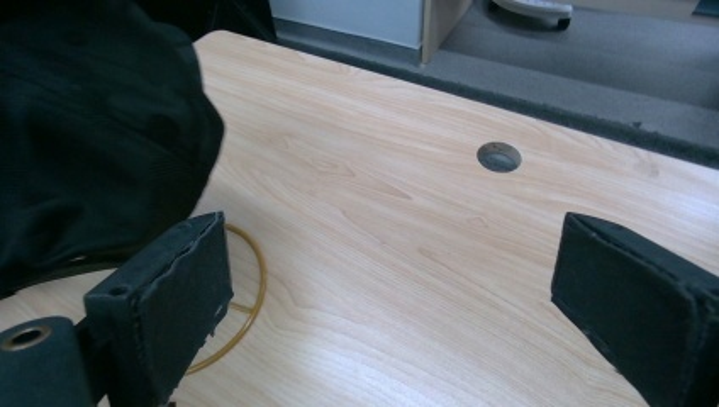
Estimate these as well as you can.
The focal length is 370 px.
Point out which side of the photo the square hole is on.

The right side, but it's round, not square.

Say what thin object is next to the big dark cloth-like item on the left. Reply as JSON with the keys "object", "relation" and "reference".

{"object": "thin yellowish-brown curved hoop", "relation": "next to", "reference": "dark cloth-like item"}

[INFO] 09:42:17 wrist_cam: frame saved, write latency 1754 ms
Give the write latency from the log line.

1754 ms

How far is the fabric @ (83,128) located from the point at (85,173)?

Best guess: 2.1 cm.

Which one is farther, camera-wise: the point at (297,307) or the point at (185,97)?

The point at (297,307) is the farther one.

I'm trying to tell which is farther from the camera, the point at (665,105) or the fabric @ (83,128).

The point at (665,105) is farther.

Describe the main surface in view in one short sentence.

It is a light tabletop with a wood-grain finish.

